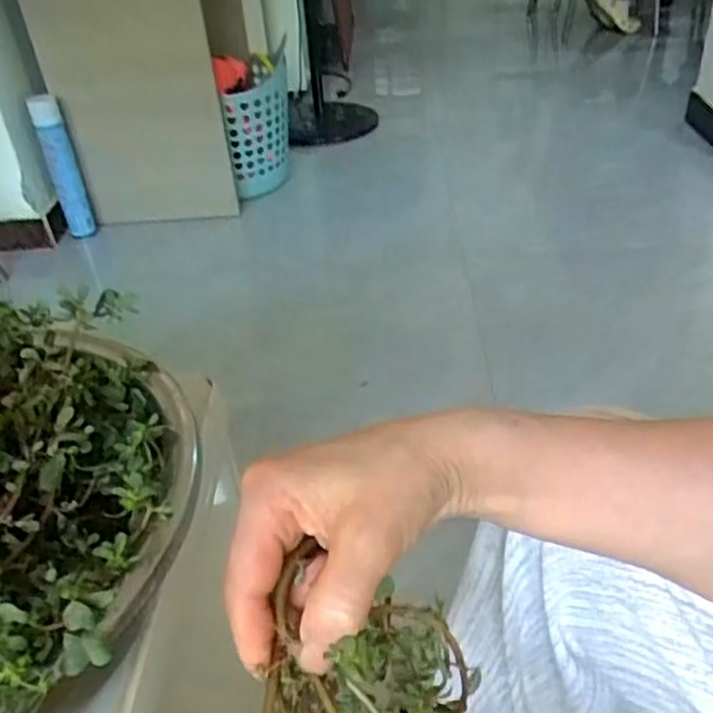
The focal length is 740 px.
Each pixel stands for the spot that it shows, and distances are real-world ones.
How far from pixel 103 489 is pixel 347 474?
0.158 m

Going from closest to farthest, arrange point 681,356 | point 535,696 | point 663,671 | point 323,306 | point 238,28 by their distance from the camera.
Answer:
point 663,671, point 535,696, point 681,356, point 323,306, point 238,28

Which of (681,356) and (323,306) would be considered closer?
(681,356)

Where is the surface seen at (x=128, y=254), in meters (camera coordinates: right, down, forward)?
(-0.584, -0.258, 1.923)

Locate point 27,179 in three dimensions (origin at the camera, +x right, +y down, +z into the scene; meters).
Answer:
(-0.781, -0.419, 1.797)

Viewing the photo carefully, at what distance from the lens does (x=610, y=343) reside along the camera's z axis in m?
1.469

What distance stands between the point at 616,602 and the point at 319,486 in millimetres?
202

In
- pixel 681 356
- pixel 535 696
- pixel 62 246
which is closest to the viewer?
pixel 535 696

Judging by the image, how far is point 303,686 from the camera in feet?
0.916

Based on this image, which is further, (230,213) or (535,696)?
(230,213)

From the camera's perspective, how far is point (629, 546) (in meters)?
0.331

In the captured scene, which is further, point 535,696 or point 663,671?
point 535,696

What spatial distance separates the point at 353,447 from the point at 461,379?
46.80 inches

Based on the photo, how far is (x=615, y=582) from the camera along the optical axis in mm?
389

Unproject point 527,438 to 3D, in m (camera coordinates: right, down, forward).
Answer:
(0.074, 0.036, 0.318)

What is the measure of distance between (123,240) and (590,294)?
3.774ft

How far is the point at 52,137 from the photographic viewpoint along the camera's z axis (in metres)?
1.736

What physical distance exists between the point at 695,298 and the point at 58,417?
1429 millimetres

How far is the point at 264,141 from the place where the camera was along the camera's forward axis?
1.960 meters

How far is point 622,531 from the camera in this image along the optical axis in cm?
32.9

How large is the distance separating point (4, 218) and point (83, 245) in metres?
0.185

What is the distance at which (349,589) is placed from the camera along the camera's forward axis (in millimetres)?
267

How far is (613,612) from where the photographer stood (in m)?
0.395
